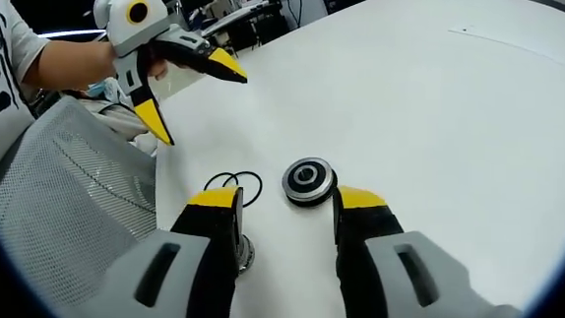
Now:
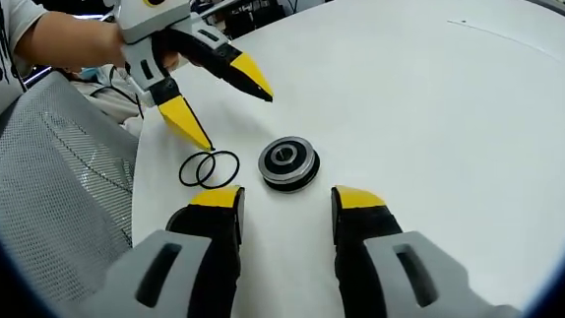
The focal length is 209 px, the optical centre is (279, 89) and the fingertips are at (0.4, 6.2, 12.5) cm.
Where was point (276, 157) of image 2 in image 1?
[298, 177]
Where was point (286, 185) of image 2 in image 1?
[308, 202]
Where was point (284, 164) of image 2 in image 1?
[306, 184]
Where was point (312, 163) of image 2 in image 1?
[331, 181]
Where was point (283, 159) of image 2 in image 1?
[305, 178]
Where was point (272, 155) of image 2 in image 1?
[294, 175]
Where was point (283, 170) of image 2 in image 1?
[306, 189]
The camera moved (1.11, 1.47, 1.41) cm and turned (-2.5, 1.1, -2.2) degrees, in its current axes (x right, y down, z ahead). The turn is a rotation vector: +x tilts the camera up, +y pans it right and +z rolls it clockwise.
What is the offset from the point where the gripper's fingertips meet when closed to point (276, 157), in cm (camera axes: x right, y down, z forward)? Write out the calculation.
In image 1: (298, 177)
Lens distortion: small
Corrected for the turn = (298, 177) rotated by (2.5, -1.1, 2.2) degrees = (291, 167)
Parallax in x = 291 − 276 = 15 px
Pixels from centre = 291 − 279 = 12 px
Depth = (focal length × move right − pixels from centre × move ahead) / parallax = (209 × 1.11 − 12 × 1.41) / 15 = (231.99 − 16.92) / 15 = 215.07 / 15 = 14.3 cm
Right of the camera ≈ -0.3 cm
Down from the camera ≈ 4.8 cm
Offset = (right, down, depth) − fingertips = (-0.3, 4.8, 14.3) − (0.4, 6.2, 12.5) = (-0.7, -1.4, 1.8) cm
Between the fingers? no
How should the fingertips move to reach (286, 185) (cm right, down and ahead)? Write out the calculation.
In image 1: (308, 202)
Lens distortion: too large to triangulate
Depth ≈ 13.1 cm
Right of the camera ≈ 0.5 cm
Down from the camera ≈ 6.5 cm
Offset = (right, down, depth) − fingertips = (0.5, 6.5, 13.1) − (0.4, 6.2, 12.5) = (0.1, 0.3, 0.6) cm
Between the fingers? maybe
